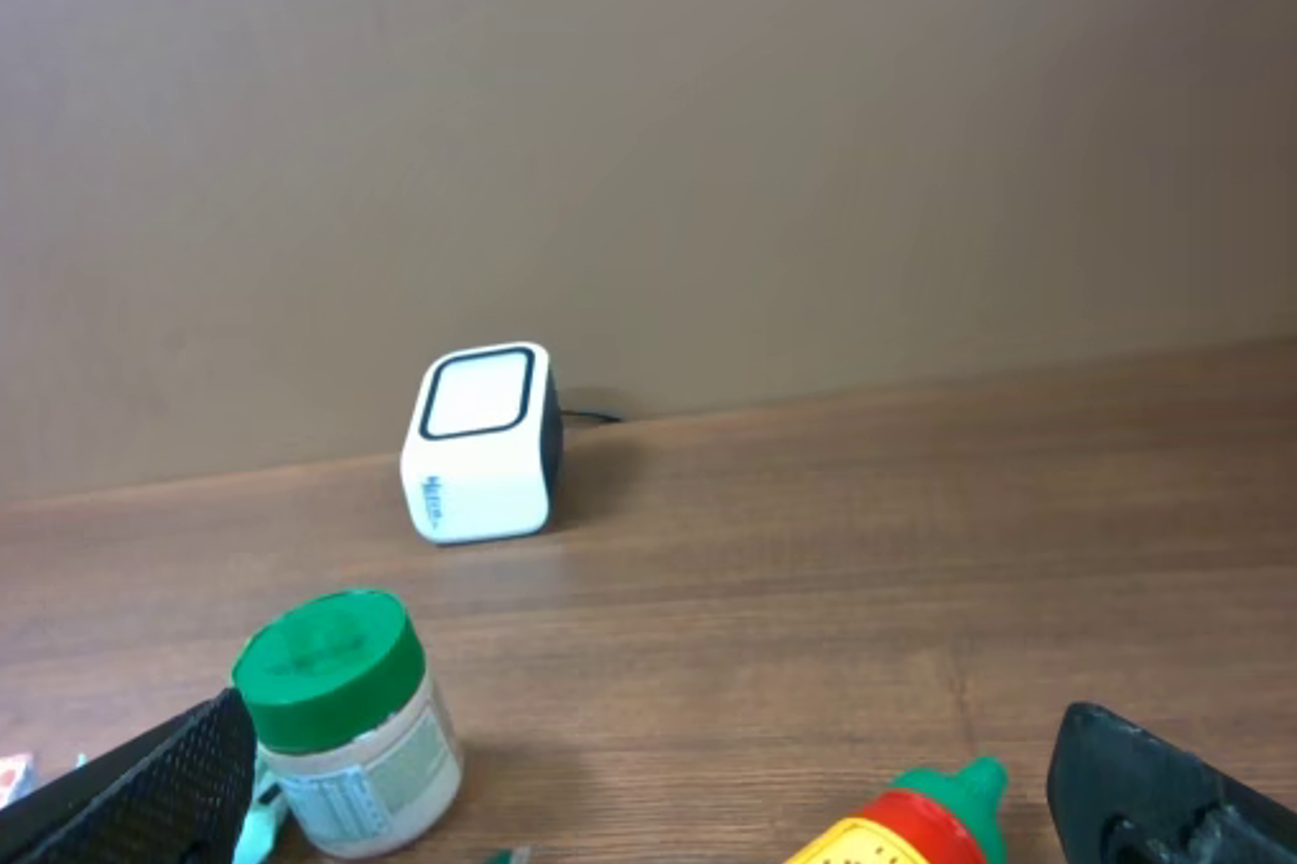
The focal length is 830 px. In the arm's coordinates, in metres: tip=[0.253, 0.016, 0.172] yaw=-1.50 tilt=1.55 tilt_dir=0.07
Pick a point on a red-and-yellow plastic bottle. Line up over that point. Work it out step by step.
Red-and-yellow plastic bottle: pixel (918, 849)
Spot straight below the gripper: below the image
Gap right in the image ≈ 0.050 m
Gap up in the image ≈ 0.086 m
Image right, in the arm's axes = (cos(yaw), sin(yaw)) = (cos(-1.50), sin(-1.50)) = (0.071, -0.997)
Image up, in the arm's axes = (-sin(yaw), cos(yaw)) = (0.997, 0.071)
Move = gap right · image right + gap up · image up = 0.050 · (0.071, -0.997) + 0.086 · (0.997, 0.071) = (0.089, -0.044) m
Goal = tip + move = (0.253, 0.016) + (0.089, -0.044) = (0.342, -0.028) m
Distance to move = √(0.089² + (-0.044)²) = 0.099 m
Lined up before moving (within 0.02 m)? 0.099 ≥ 0.02, so no
